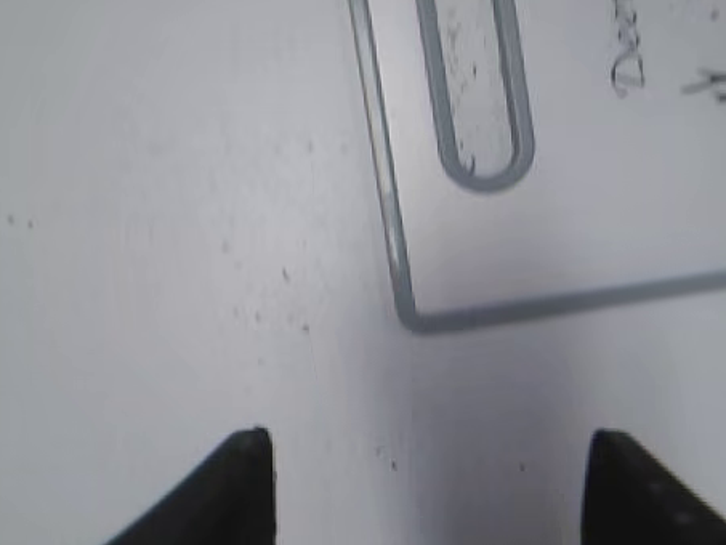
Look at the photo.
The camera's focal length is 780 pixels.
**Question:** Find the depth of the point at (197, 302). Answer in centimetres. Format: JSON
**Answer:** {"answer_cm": 34}

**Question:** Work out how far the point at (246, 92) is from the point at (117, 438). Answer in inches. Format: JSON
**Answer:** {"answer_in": 6}

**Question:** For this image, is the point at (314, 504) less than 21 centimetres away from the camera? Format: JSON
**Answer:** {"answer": false}

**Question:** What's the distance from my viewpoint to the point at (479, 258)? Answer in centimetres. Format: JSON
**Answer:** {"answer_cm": 33}

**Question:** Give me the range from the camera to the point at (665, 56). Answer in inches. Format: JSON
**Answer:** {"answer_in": 12}

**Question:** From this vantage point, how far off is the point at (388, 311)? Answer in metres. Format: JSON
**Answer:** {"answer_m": 0.34}

